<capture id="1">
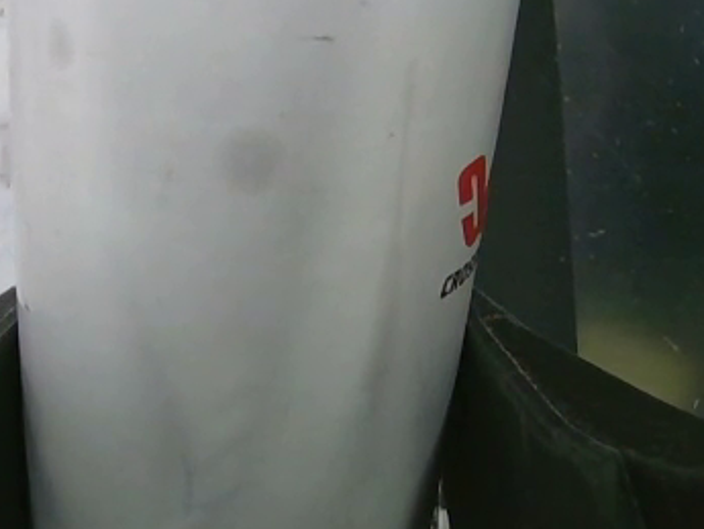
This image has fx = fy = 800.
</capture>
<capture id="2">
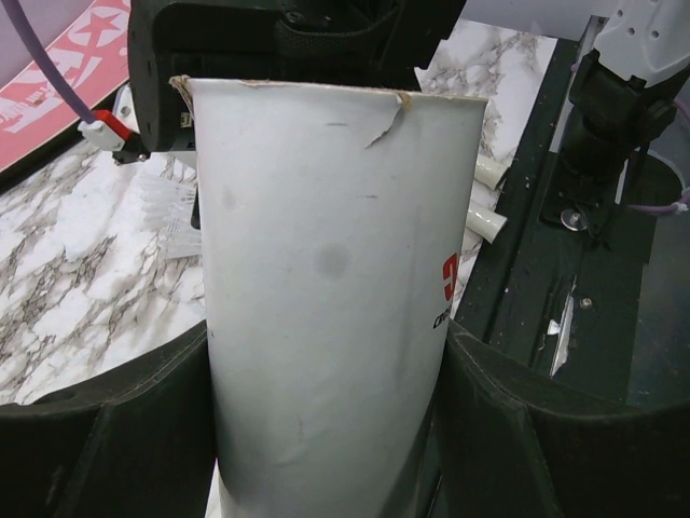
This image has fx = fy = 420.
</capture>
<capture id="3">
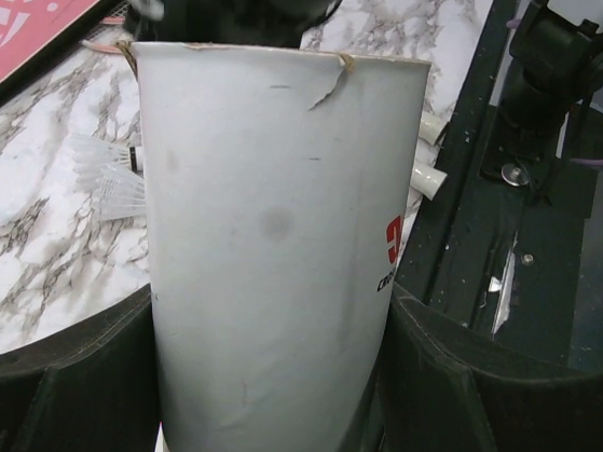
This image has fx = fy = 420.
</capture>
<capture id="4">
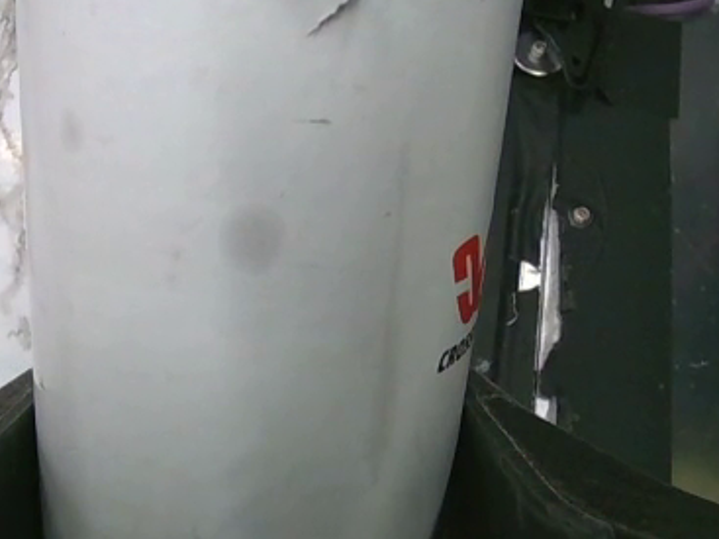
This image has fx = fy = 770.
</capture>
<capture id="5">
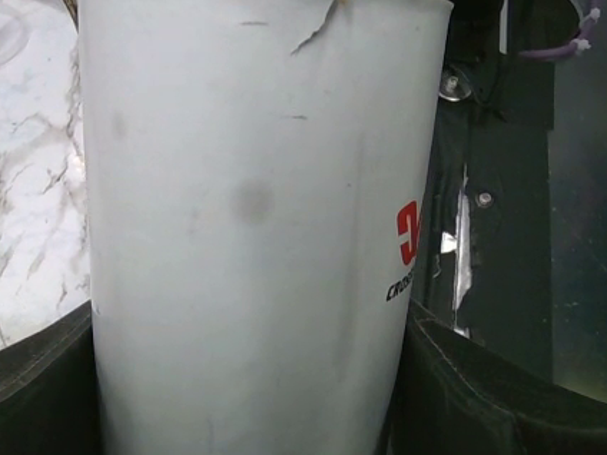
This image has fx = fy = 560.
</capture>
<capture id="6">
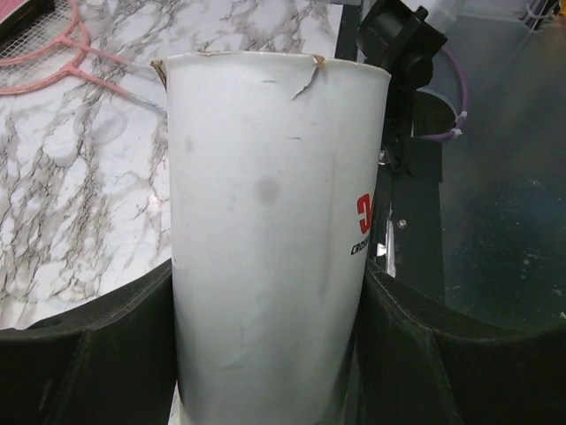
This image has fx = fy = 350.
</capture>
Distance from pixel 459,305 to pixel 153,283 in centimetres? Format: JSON {"estimate_cm": 34.9}
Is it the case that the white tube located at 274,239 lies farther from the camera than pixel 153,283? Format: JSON {"estimate": false}
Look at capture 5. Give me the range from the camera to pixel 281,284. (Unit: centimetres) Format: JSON {"estimate_cm": 8.0}
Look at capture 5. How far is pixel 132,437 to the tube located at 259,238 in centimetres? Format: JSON {"estimate_cm": 4.4}
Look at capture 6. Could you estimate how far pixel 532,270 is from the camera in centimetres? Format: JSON {"estimate_cm": 38.4}
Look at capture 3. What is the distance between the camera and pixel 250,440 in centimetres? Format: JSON {"estimate_cm": 9.2}
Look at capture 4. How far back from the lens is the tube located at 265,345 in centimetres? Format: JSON {"estimate_cm": 7.9}
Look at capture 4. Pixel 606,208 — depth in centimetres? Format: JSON {"estimate_cm": 40.3}
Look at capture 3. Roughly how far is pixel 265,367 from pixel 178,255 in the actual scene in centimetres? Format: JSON {"estimate_cm": 2.9}
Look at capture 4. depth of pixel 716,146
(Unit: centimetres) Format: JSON {"estimate_cm": 42.5}
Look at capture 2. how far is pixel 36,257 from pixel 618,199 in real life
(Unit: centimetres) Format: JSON {"estimate_cm": 65.5}
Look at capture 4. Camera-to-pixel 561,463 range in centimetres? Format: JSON {"estimate_cm": 9.3}
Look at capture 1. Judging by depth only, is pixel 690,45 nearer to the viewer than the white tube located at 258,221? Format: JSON {"estimate": false}
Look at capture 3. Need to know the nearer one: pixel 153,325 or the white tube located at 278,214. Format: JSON {"estimate": "white tube located at 278,214"}
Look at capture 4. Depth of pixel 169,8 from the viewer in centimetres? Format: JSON {"estimate_cm": 6.9}
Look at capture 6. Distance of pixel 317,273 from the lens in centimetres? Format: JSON {"estimate_cm": 8.8}
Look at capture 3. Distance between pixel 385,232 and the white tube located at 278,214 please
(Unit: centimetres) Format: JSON {"estimate_cm": 2.6}
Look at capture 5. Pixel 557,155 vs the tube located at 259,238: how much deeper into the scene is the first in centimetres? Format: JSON {"estimate_cm": 34.5}
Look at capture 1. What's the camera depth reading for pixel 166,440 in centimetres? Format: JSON {"estimate_cm": 8.7}
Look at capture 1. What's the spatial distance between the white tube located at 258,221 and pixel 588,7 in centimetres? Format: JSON {"estimate_cm": 39.0}
